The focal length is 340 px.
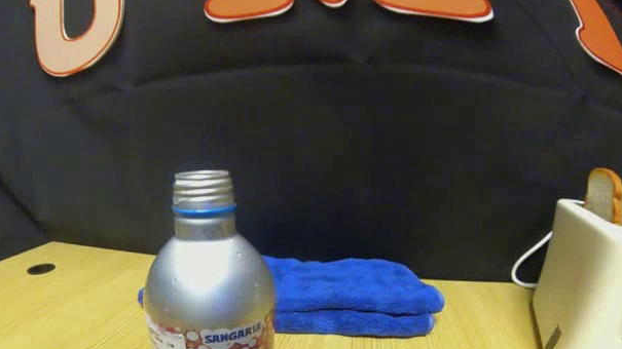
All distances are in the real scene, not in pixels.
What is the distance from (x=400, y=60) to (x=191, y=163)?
0.304 metres

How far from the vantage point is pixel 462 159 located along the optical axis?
1.177 feet

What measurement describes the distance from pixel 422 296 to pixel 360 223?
0.131m

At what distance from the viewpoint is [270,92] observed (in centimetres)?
38.0

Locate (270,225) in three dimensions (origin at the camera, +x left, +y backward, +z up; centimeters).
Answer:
(5.1, -42.1, -7.4)

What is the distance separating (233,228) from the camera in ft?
0.407

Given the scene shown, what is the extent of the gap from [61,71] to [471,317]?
71.8 centimetres

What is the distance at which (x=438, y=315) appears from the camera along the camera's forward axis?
32.2 centimetres

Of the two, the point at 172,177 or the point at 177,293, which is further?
the point at 172,177

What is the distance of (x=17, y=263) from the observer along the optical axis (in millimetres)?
403

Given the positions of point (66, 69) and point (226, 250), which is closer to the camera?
point (226, 250)

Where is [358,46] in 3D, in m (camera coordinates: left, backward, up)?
(-0.062, -0.346, 0.163)

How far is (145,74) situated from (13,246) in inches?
21.89

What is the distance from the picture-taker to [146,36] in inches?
15.21

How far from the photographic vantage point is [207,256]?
111 mm

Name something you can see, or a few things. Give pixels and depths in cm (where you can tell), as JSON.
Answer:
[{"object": "white toaster", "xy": [597, 306]}, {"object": "water bottle", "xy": [210, 321]}, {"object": "folded blue towel", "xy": [351, 296], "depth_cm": 30.8}]

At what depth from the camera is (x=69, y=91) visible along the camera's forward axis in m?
0.418

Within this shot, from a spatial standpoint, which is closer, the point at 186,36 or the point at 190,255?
the point at 190,255
